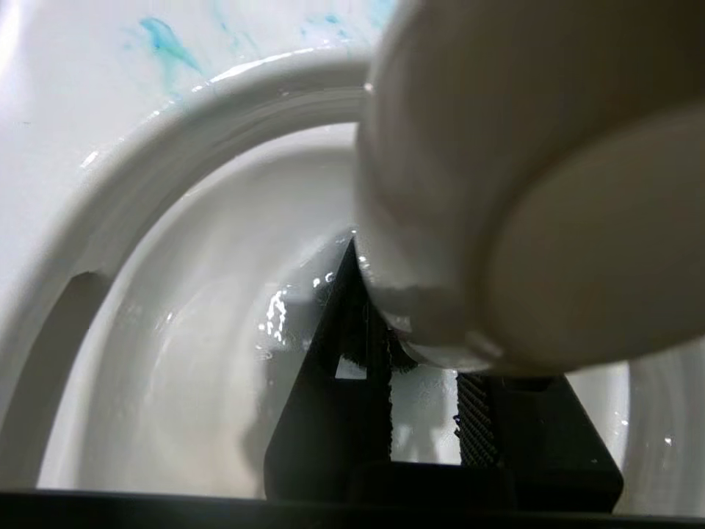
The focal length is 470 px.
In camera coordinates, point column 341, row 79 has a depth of 19.6 centimeters.
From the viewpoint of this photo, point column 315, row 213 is 29.0 centimeters away.
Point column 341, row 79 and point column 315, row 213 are 10.6 centimeters apart.
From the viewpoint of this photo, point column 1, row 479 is 19.1 centimeters away.
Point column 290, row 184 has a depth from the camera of 26.2 centimeters.
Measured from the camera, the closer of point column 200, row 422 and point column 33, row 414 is point column 33, row 414.
